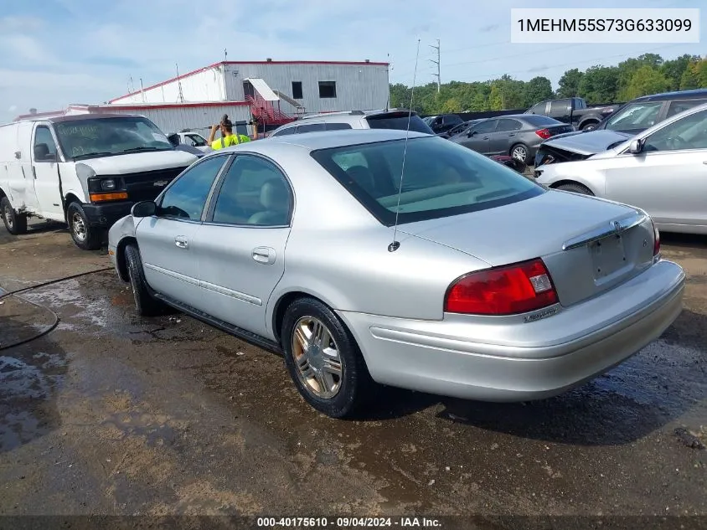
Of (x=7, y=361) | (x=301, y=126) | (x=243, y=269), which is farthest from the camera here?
(x=301, y=126)

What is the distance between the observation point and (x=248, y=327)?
3796 millimetres

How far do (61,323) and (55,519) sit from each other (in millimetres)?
3170

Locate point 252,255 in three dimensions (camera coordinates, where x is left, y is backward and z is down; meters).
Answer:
(0.60, -3.54, -0.06)

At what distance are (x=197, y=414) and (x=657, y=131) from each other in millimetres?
5524

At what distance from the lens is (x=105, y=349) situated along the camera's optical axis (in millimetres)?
4737

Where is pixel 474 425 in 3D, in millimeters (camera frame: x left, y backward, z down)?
(-662, -3239, 880)

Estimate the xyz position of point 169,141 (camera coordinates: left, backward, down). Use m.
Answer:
(2.96, -9.53, -2.00)

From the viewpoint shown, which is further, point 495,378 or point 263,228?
point 263,228

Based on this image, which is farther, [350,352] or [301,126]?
[301,126]

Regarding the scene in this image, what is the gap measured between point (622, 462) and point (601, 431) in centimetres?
28

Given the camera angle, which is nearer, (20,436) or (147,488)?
(147,488)

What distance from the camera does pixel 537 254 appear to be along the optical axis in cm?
261

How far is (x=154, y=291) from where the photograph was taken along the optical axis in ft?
16.7

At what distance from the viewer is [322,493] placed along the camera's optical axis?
9.02 feet

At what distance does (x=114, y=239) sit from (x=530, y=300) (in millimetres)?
4244

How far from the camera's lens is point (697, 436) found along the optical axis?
2.98 meters

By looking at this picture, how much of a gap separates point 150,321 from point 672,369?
13.7ft

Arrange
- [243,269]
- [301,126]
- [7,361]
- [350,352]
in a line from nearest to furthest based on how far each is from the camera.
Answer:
[350,352]
[243,269]
[7,361]
[301,126]

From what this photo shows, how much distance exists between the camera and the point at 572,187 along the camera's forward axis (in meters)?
6.89

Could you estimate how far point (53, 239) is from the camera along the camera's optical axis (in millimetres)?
10160

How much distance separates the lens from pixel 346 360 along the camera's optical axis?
3.07 metres

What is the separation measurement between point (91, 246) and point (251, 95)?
33.7m
